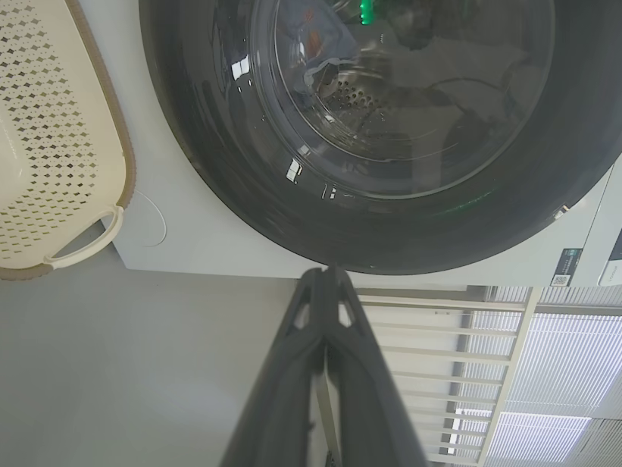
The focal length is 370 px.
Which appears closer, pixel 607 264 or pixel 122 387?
pixel 607 264

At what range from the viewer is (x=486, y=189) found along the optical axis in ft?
1.230

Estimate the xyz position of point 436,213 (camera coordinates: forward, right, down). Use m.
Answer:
(0.399, 0.137, -0.021)

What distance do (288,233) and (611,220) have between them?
36.5cm

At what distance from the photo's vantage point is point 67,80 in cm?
40.0

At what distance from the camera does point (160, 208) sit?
1.666 feet

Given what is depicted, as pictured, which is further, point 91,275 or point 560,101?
point 91,275

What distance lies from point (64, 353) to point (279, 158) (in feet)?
1.310

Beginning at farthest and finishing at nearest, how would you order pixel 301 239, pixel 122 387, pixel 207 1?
pixel 122 387 > pixel 301 239 > pixel 207 1

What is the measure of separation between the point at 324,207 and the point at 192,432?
2.244ft

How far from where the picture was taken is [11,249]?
36.6cm

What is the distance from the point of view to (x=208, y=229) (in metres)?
0.513

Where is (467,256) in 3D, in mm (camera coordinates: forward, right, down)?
(402, 173, 26)

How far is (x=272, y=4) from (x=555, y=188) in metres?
0.333

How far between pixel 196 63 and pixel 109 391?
0.523 meters

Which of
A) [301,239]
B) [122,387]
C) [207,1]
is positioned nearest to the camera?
[207,1]

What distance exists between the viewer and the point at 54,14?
35.7 cm

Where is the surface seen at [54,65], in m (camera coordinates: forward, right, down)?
(0.391, -0.271, -0.178)

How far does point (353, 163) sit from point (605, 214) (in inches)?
11.31

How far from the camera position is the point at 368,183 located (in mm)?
425

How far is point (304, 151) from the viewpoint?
0.423 meters

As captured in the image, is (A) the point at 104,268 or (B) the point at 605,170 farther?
(A) the point at 104,268

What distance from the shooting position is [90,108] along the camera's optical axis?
0.418m
